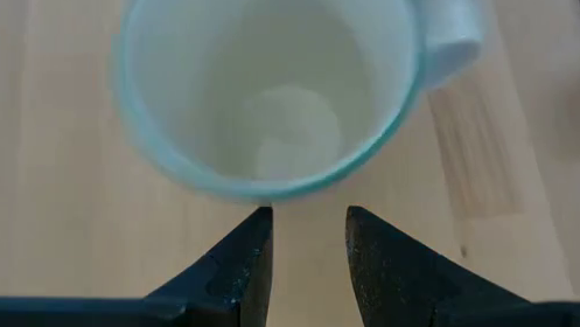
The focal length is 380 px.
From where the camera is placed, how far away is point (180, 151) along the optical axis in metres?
0.103

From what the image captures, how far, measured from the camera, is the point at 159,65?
0.364 feet

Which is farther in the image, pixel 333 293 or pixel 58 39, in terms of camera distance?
pixel 58 39

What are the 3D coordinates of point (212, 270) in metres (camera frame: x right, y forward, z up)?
(-0.014, 0.067, -0.019)

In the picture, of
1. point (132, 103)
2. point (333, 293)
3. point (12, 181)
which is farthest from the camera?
point (12, 181)

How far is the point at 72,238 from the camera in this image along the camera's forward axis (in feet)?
0.672

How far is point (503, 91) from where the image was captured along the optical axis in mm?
210

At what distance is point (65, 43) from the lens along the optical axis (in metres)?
0.231

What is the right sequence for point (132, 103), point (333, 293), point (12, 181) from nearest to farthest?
point (132, 103)
point (333, 293)
point (12, 181)

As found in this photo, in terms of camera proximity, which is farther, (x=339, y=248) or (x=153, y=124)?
(x=339, y=248)

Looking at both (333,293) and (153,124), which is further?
(333,293)

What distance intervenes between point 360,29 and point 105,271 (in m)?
0.178

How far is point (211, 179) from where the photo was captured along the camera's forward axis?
0.315 ft

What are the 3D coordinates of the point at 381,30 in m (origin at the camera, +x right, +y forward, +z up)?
(0.026, 0.110, 0.039)

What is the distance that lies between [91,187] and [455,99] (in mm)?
210

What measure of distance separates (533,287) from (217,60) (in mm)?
183

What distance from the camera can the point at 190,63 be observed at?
120mm

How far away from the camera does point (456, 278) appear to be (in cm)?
6.7

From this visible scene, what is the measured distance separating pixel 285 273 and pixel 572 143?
165 millimetres

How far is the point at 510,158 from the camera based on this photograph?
20.2cm

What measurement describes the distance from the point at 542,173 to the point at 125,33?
0.205m

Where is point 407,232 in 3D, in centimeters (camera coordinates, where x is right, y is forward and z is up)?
(6.0, 19.7, -3.5)

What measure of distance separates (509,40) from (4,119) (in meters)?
0.303
